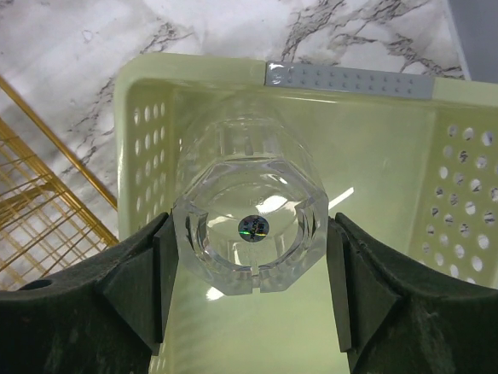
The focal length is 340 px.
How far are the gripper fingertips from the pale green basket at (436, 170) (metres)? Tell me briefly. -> 0.162 m from the fingertips.
